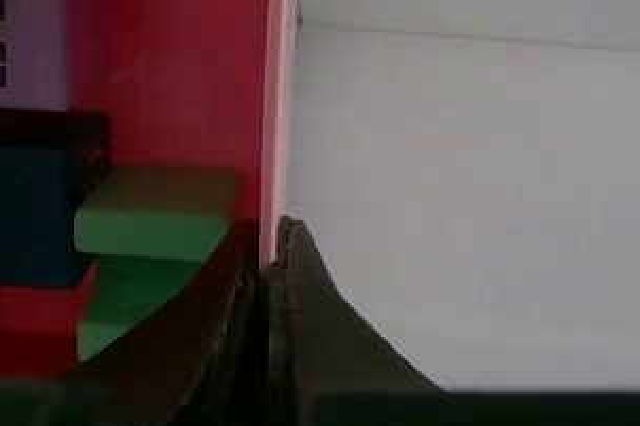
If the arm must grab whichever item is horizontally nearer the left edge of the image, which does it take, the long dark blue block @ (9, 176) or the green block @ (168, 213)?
the long dark blue block
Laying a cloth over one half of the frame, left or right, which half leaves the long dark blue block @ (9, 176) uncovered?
right
